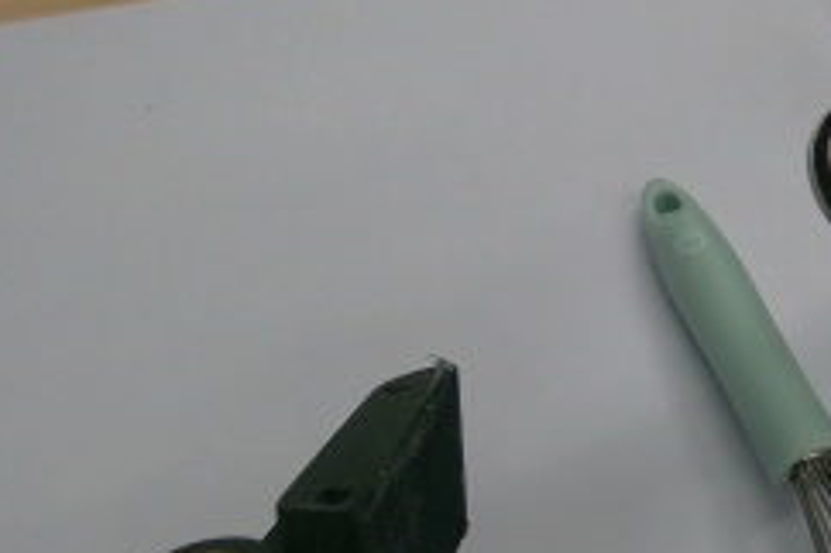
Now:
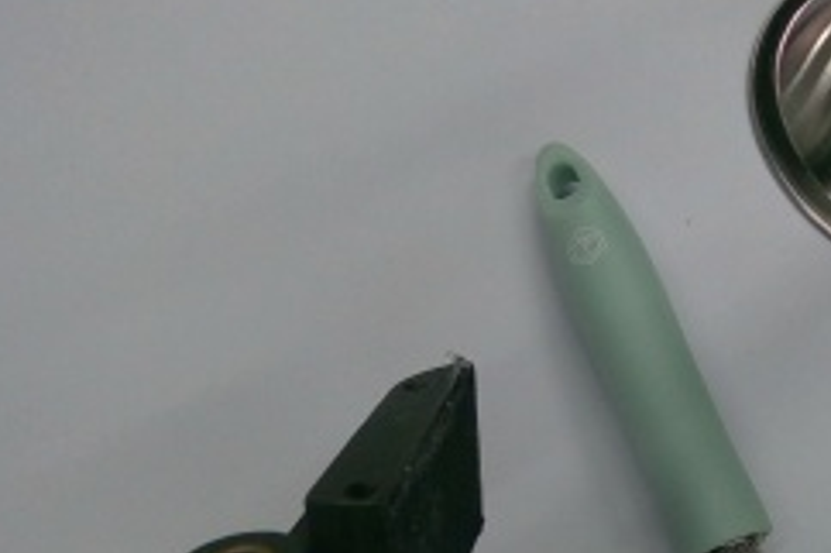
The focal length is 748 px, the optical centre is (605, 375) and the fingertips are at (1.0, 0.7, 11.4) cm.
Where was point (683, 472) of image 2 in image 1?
[771, 402]
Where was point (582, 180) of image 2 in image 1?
[683, 203]
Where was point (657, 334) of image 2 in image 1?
[745, 304]
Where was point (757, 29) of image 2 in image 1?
[813, 127]
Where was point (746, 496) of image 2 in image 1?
[823, 419]
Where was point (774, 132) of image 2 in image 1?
out of view
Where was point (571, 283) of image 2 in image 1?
[674, 270]
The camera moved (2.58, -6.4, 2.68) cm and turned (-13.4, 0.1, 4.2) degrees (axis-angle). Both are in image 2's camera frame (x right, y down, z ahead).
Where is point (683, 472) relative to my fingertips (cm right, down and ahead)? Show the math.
In image 1: (771, 402)
Lens distortion: small
Corrected for the turn = (771, 402) rotated by (13.4, -0.1, -4.2) degrees = (768, 213)
Parallax in y = 213 - 472 = -259 px
Pixels from centre = 213 - 375 = -162 px
Depth = (focal length × move down - pixels from centre × move ahead) / parallax = (748 × (-6.4) - (-162) × 2.68) / (-259) = (-4787.2 - (-434.16)) / (-259) = -4353.04 / (-259) = 16.8 cm
Right of the camera = (x - centre x) × depth / focal length = (683 - 605) × 16.8 / 748 = 1.8 cm
Down from the camera = (y - centre y) × depth / focal length = (472 - 375) × 16.8 / 748 = 2.2 cm
From the fingertips = (right, down, depth) - fingertips = (1.8, 2.2, 16.8) - (1.0, 0.7, 11.4) = (0.8, 1.5, 5.4) cm
Between the fingers? no
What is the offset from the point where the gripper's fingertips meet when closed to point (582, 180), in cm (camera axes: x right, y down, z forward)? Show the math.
In image 1: (683, 203)
Lens distortion: small
Corrected for the turn = (683, 203) rotated by (13.4, -0.1, -4.2) degrees = (668, -1)
Parallax in y = -1 - 180 = -181 px
Pixels from centre = -1 - 375 = -376 px
Depth = (focal length × move down - pixels from centre × move ahead) / parallax = (748 × (-6.4) - (-376) × 2.68) / (-181) = (-4787.2 - (-1007.68)) / (-181) = -3779.52 / (-181) = 20.9 cm
Right of the camera = (x - centre x) × depth / focal length = (582 - 605) × 20.9 / 748 = -0.6 cm
Down from the camera = (y - centre y) × depth / focal length = (180 - 375) × 20.9 / 748 = -5.4 cm
From the fingertips = (right, down, depth) - fingertips = (-0.6, -5.4, 20.9) - (1.0, 0.7, 11.4) = (-1.6, -6.1, 9.5) cm
Between the fingers? no
